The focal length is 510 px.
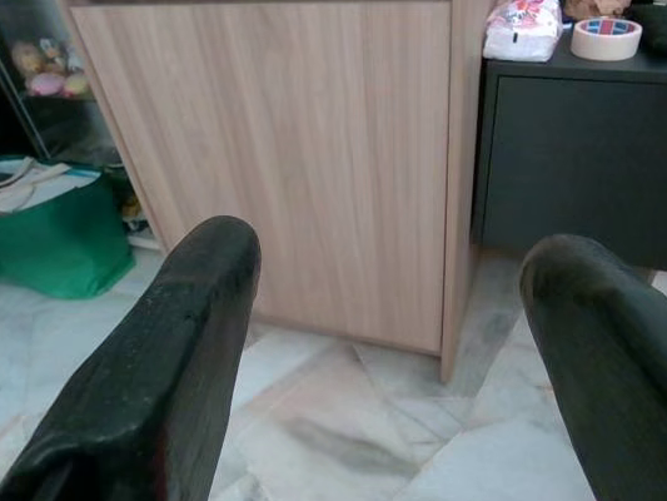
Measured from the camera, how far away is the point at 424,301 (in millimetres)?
853

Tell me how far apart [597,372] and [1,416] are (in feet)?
4.003

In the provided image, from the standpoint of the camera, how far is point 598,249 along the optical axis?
8.8cm

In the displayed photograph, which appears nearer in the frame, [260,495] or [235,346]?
[235,346]

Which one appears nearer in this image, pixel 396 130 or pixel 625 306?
pixel 625 306

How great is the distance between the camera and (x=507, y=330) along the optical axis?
3.524 feet

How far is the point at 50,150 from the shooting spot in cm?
132.7

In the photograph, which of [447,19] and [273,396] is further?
[273,396]

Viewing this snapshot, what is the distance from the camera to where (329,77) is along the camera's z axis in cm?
63.7

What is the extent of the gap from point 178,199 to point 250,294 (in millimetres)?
839

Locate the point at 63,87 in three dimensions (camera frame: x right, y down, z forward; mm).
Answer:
(-632, -383, 1199)

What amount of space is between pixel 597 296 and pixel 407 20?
55.0 centimetres

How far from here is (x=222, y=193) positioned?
0.847 metres

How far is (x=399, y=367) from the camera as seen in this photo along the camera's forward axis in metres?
1.028

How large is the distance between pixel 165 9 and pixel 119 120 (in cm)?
23.2

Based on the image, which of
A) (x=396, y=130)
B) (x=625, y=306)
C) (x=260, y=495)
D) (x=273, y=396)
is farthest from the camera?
(x=273, y=396)

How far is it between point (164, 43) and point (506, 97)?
0.497 m

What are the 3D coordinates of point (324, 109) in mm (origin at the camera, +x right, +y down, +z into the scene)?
(-11, -187, 672)

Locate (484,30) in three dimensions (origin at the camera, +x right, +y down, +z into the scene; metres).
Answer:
(0.218, -0.316, 0.709)

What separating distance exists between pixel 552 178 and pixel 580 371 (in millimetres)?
804

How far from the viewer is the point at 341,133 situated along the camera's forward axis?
27.12 inches

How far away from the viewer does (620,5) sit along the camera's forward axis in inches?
31.44

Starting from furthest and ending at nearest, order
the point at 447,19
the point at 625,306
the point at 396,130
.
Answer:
the point at 396,130 > the point at 447,19 > the point at 625,306
